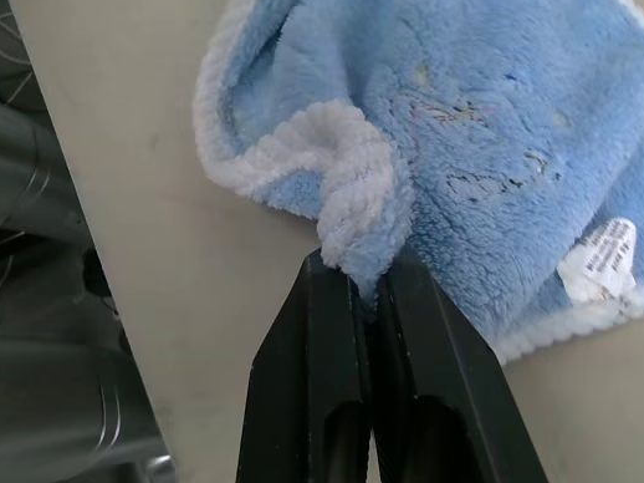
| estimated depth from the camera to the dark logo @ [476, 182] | 10.7 centimetres |
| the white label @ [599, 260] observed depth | 12.1 centimetres |
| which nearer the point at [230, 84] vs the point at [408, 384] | The point at [408, 384] |
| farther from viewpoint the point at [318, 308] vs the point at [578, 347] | The point at [578, 347] |
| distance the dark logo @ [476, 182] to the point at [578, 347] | 5.1 centimetres |
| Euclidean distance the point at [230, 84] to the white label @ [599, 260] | 10.8 centimetres |
